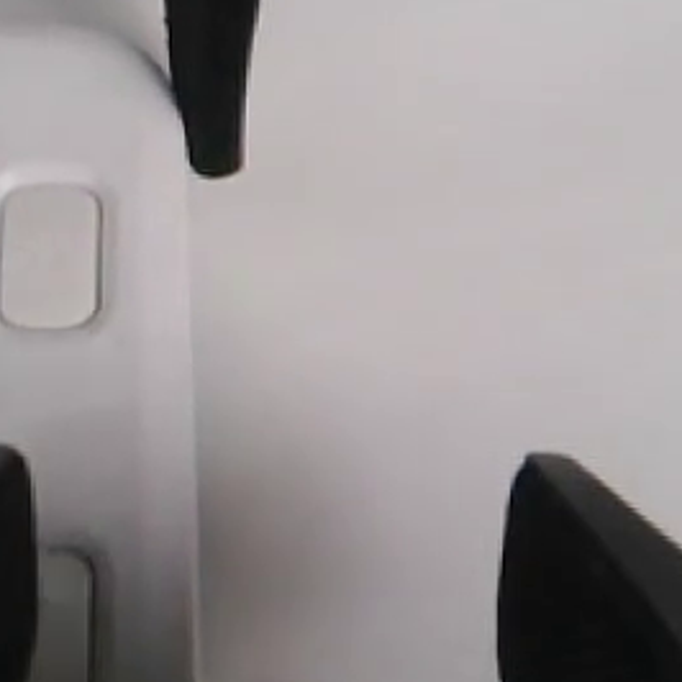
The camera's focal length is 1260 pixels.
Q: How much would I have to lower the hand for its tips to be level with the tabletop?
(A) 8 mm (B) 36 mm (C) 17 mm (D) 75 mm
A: B
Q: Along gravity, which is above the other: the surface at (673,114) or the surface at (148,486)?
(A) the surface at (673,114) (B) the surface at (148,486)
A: B
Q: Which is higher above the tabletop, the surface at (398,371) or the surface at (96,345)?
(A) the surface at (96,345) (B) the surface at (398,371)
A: A
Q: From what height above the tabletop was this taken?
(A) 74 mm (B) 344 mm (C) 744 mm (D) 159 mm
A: D
